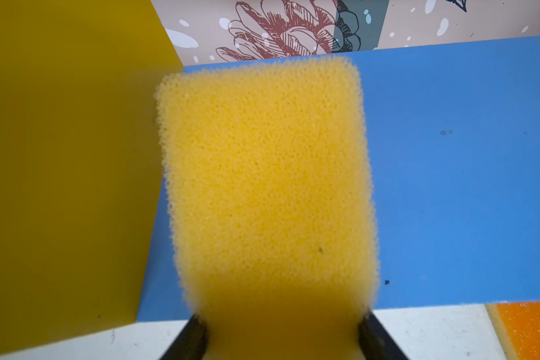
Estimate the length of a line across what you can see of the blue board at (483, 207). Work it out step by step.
Real size ≈ 20.7 cm
Edges: (470, 42), (491, 302)
Size in pixels = √((491 - 470)² + (302 - 42)²) = 261 px
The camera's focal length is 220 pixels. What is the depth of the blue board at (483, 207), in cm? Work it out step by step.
Distance = focal length × real size / size in pixels = 220 × 20.7 / 261 = 17.4 cm
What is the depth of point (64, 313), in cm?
9.0
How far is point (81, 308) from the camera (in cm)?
9.7
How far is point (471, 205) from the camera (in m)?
0.146
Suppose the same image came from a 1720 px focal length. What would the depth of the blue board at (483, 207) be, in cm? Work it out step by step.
Distance = focal length × real size / size in pixels = 1720 × 20.7 / 261 = 136.4 cm
